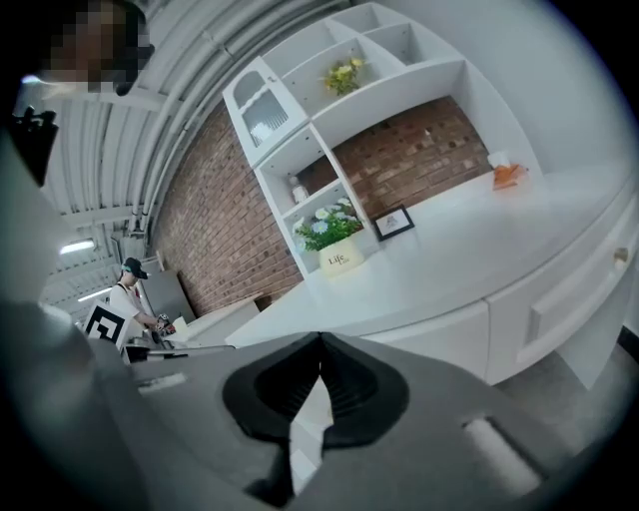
For point (266, 260) and point (320, 130), how much farther from the camera is the first?
=> 52.9cm.
need distance point (266, 260) to point (312, 117)
=> 87.4cm.
quick q: point (271, 204) under 20cm from the cam? Answer yes or no.
=> No.
What depth does the camera see point (429, 171) at?
=> 58.2cm.
